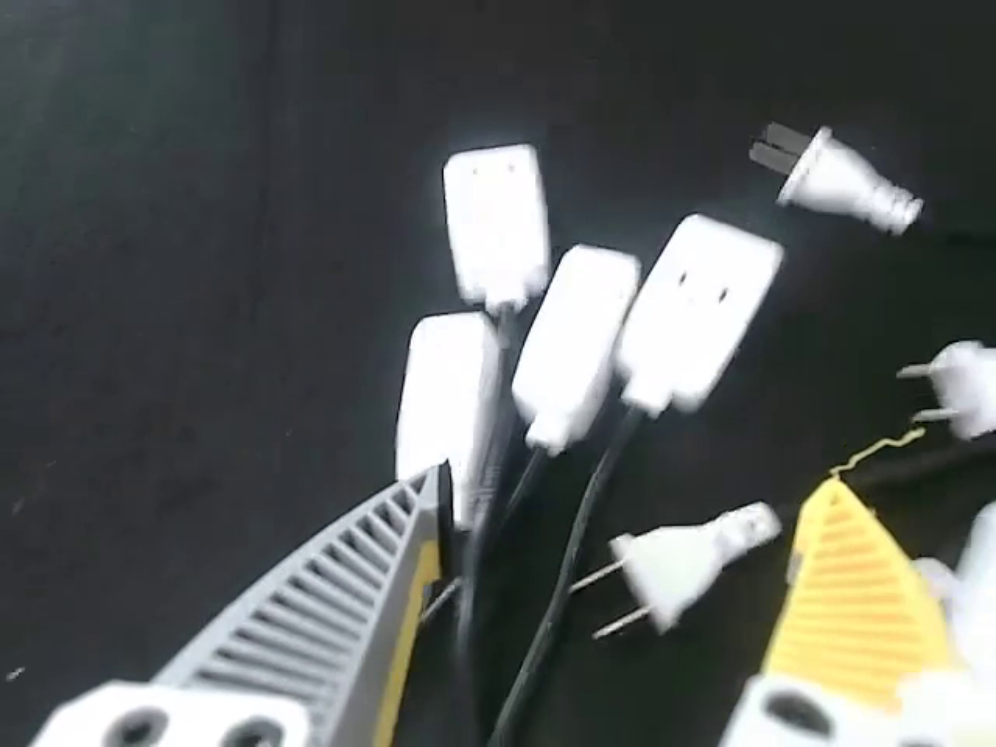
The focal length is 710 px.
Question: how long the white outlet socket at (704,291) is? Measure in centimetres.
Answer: About 6.0 cm

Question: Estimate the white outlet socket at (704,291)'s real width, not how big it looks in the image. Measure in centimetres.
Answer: About 3.1 cm

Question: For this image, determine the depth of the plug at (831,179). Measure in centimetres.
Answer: About 22.5 cm

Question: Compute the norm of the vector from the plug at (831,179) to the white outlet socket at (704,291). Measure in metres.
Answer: About 0.064 m

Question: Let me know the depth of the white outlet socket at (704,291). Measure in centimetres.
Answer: About 20.3 cm

